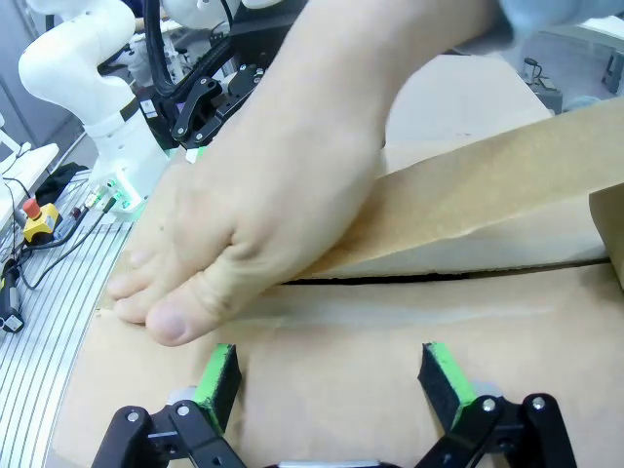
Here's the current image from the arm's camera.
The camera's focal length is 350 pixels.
**Question:** Distance to the spot at (518, 114) exceeds distance to the spot at (434, 372) by how much?
A. 0.183 m
B. 0.333 m
**Answer:** B

**Question:** What depth would a depth sensor at the camera report for the spot at (442, 321)?
A. 0.015 m
B. 0.069 m
C. 0.032 m
D. 0.148 m
**Answer:** D

**Question:** How far away from the viewer does the spot at (97, 73) sit?
A. 0.222 m
B. 0.893 m
C. 0.445 m
**Answer:** C

**Question:** Tell me the distance from the viewpoint to the spot at (27, 323).
A. 0.230 m
B. 1.070 m
C. 0.496 m
D. 2.309 m
**Answer:** C

**Question:** Of the spot at (295, 445) and the spot at (144, 420), which has the smaller depth?
A. the spot at (295, 445)
B. the spot at (144, 420)
**Answer:** B

**Question:** The spot at (97, 73) from the spot at (295, 445), distance?
A. 0.294 m
B. 0.586 m
**Answer:** B

